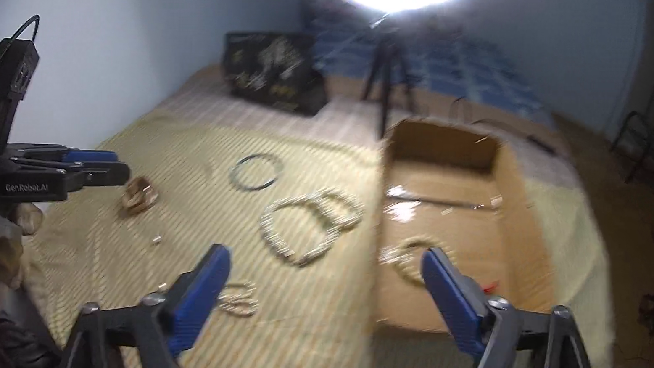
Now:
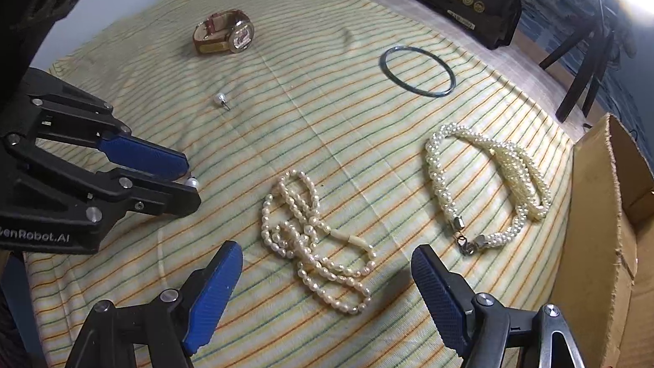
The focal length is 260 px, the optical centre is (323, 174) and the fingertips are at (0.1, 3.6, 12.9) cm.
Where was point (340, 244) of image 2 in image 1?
[234, 287]
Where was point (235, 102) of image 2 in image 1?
[164, 238]
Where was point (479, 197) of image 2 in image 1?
[302, 234]
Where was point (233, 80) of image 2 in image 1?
[158, 226]
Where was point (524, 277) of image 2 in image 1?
[347, 263]
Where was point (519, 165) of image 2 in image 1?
[329, 202]
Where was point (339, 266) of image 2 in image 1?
[237, 296]
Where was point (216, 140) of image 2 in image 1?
[163, 263]
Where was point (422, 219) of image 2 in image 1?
[268, 261]
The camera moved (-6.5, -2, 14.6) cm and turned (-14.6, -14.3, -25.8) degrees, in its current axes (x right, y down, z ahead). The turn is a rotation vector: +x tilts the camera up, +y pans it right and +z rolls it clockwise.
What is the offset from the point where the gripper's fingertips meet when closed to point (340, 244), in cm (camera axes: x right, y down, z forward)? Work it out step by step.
Same point in image 1: (234, 287)
Lens distortion: too large to triangulate
Estimated depth ≈ 12.7 cm
Right of the camera ≈ 0.9 cm
Down from the camera ≈ 3.6 cm
From the fingertips = (right, down, depth) − fingertips = (0.9, 3.6, 12.7) − (0.1, 3.6, 12.9) = (0.8, 0.0, -0.2) cm
Between the fingers? yes
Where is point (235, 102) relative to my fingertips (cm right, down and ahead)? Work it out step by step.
Same point in image 1: (164, 238)
Lens distortion: too large to triangulate
Estimated depth ≈ 17.5 cm
Right of the camera ≈ -6.4 cm
Down from the camera ≈ -5.2 cm
From the fingertips = (right, down, depth) − fingertips = (-6.4, -5.2, 17.5) − (0.1, 3.6, 12.9) = (-6.5, -8.8, 4.6) cm
Between the fingers? no
